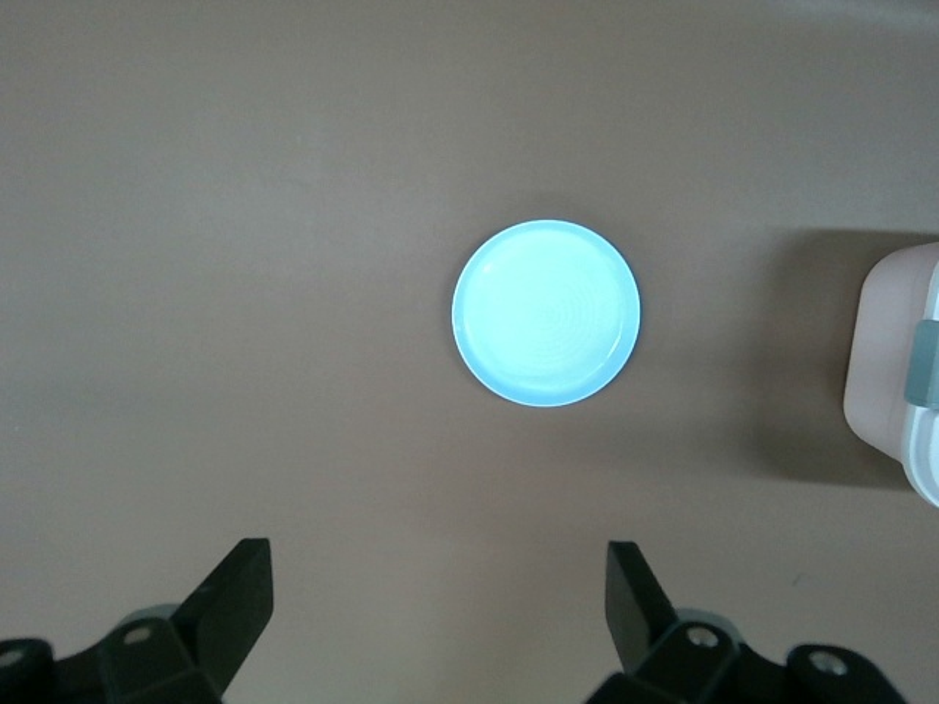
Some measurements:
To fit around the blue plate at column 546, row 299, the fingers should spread 7.3 inches.
